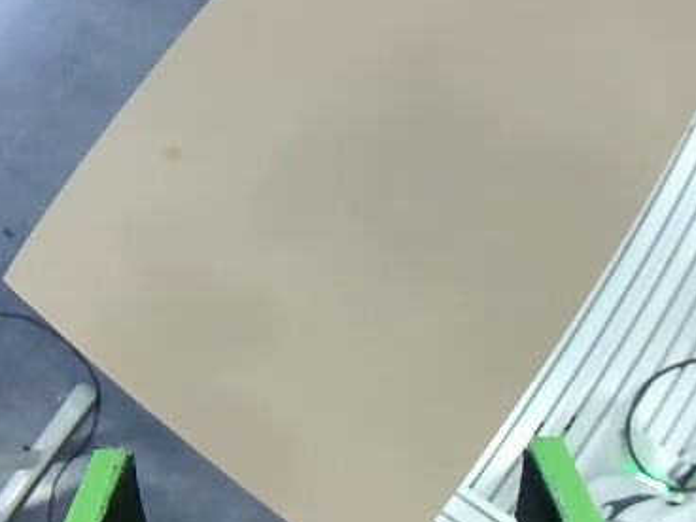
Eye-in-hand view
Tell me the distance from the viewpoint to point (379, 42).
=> approx. 32.0 inches
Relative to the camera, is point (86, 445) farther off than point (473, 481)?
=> yes
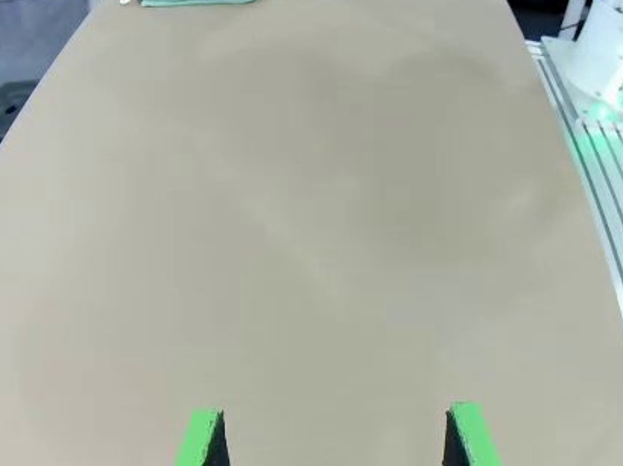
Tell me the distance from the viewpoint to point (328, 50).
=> approx. 24.5 inches
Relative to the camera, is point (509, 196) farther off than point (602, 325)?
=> yes
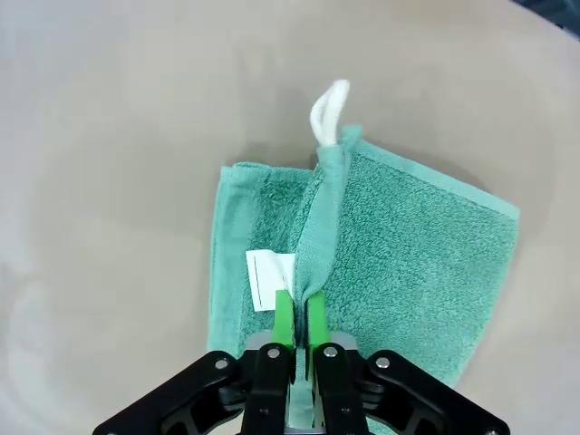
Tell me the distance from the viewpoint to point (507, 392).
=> approx. 9.1 inches
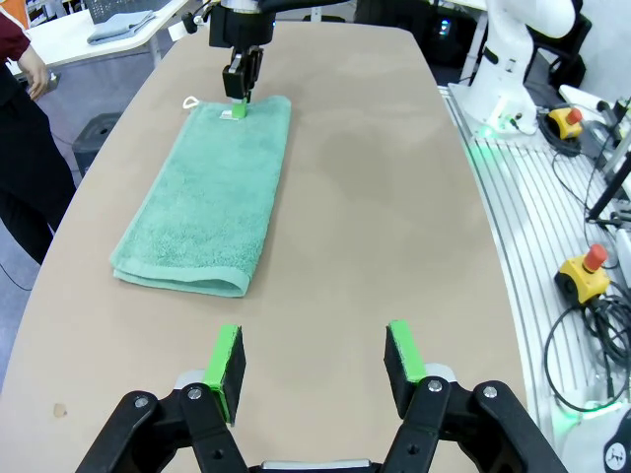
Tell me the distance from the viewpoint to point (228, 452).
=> approx. 2.9 inches
